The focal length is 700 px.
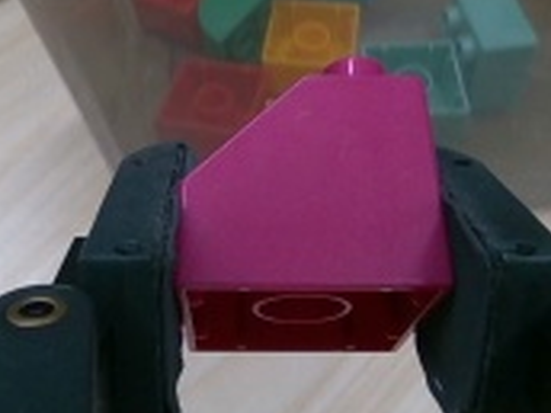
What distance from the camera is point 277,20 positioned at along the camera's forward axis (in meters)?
0.145

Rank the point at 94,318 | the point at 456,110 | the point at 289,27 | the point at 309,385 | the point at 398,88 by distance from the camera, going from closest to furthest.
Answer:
1. the point at 94,318
2. the point at 398,88
3. the point at 289,27
4. the point at 456,110
5. the point at 309,385

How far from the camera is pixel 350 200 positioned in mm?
93

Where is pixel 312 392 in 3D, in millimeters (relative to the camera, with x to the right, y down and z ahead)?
(10, 54, 207)

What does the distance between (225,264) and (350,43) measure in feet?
0.266

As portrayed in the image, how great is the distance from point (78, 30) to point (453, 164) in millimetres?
89

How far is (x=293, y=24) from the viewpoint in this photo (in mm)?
146

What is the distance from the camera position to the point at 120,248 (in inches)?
2.95

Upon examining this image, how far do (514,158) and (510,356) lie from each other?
0.467 feet

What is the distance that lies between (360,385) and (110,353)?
14.5 centimetres

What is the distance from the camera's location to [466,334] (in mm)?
81

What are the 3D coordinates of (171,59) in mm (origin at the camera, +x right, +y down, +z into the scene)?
(-24, -34, 157)

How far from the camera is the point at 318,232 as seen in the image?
9.0cm

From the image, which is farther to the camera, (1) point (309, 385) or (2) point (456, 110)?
(1) point (309, 385)

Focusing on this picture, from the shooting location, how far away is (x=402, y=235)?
9.0cm

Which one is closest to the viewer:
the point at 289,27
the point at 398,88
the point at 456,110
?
the point at 398,88

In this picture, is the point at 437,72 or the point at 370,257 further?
the point at 437,72

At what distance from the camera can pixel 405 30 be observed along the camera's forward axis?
151mm

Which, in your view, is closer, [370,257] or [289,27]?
[370,257]

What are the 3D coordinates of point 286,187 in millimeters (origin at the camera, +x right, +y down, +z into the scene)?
(1, -3, 94)

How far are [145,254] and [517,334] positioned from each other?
0.040m

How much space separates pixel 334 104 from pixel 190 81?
0.225 ft

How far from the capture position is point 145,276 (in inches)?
2.88
